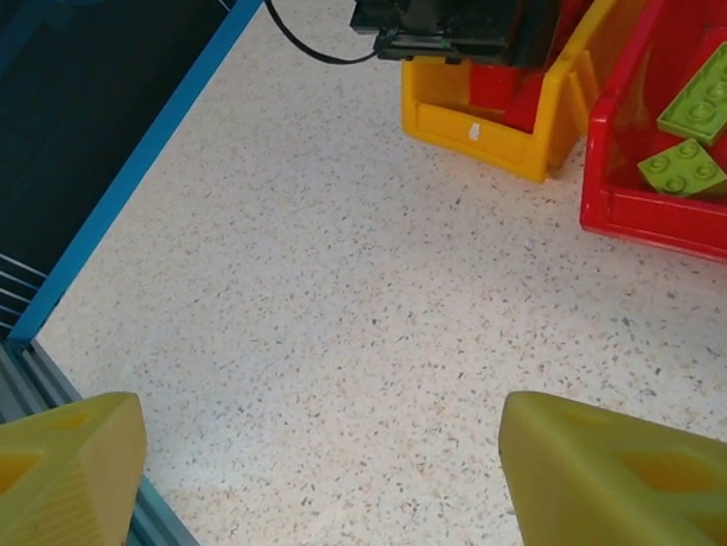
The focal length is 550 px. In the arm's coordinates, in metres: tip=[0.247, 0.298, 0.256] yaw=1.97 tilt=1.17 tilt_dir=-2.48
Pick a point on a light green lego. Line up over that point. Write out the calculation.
Light green lego: at (705, 107)
Spot straight below the gripper: (586, 543)
Error right in the image: about 0.129 m
Error up in the image: about 0.211 m
Image right, in the arm's axes = (cos(yaw), sin(yaw)) = (cos(1.97), sin(1.97)) = (-0.389, 0.921)
Image up, in the arm's axes = (-sin(yaw), cos(yaw)) = (-0.921, -0.389)
Move = error right * image right + error up * image up = 0.129 * (-0.389, 0.921) + 0.211 * (-0.921, -0.389) = (-0.245, 0.037) m
Goal = tip + move = (0.247, 0.298) + (-0.245, 0.037) = (0.002, 0.335) m
Distance to move = sqrt((-0.245)^2 + 0.037^2) = 0.248 m
Lined up to begin with (within 0.02 m)? 0.248 >= 0.02, so no
